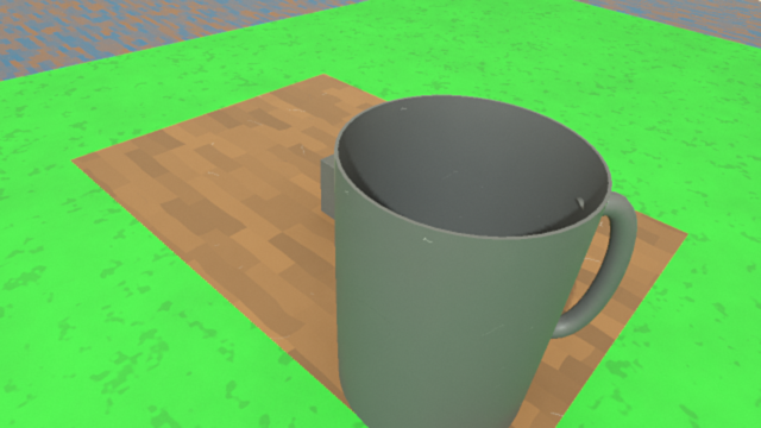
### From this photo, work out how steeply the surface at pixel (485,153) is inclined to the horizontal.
90°

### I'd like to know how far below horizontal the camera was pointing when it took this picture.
37°

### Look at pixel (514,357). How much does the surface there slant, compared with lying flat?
89°

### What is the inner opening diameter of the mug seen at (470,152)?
93 mm

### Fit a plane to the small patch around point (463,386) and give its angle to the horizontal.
89°

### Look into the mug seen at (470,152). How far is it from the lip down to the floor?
115 mm

